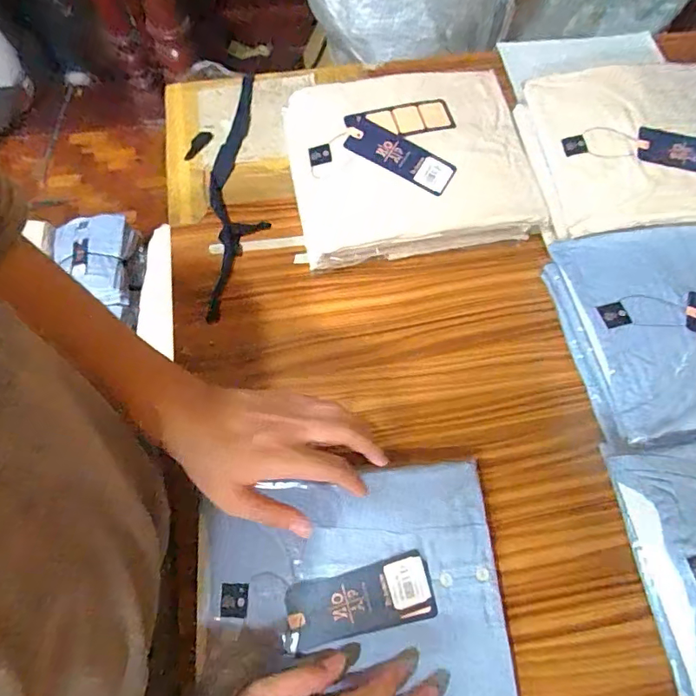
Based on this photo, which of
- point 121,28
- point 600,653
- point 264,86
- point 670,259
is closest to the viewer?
point 600,653

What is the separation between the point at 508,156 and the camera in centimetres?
54.1

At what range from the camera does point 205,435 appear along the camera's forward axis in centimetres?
37.5

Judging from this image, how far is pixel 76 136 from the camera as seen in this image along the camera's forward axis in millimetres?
1631

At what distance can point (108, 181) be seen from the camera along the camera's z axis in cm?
162.3

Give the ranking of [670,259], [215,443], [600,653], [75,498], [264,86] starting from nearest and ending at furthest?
[75,498] < [215,443] < [600,653] < [670,259] < [264,86]

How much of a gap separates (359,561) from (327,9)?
1380 mm

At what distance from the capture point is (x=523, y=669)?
0.41m

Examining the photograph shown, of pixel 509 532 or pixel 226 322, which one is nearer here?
pixel 509 532

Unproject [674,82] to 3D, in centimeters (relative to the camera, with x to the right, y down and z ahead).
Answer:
(36.7, -29.8, 55.1)

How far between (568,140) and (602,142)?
0.109ft

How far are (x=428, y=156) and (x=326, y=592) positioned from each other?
17.15 inches

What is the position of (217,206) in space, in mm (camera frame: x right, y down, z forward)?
(-153, -166, 576)

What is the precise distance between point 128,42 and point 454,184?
1.49 meters

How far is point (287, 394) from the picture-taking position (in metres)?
0.42

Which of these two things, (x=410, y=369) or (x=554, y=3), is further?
(x=554, y=3)

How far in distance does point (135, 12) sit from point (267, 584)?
61.96 inches

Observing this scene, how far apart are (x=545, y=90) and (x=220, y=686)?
0.67m

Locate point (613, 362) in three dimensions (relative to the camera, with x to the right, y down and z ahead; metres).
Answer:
(0.237, 0.013, 0.436)

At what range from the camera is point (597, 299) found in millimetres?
468

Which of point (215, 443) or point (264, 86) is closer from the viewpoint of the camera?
point (215, 443)

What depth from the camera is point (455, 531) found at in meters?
0.43

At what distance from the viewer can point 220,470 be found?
37.0cm
